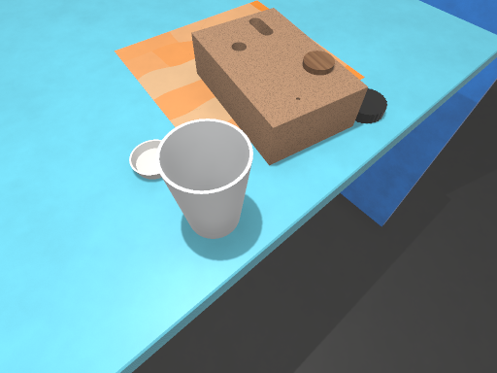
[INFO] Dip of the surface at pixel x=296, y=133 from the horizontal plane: 90°
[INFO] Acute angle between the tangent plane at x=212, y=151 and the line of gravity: 7°
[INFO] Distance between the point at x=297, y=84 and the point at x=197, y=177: 163 mm
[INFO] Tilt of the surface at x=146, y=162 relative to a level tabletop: 0°
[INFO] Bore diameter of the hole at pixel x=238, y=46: 20 mm
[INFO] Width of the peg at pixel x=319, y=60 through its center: 39 mm
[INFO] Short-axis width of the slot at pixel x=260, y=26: 19 mm
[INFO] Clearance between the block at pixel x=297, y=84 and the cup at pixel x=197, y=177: 58 mm
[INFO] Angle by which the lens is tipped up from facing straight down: 34°
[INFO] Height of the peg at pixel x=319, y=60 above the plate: 7 mm
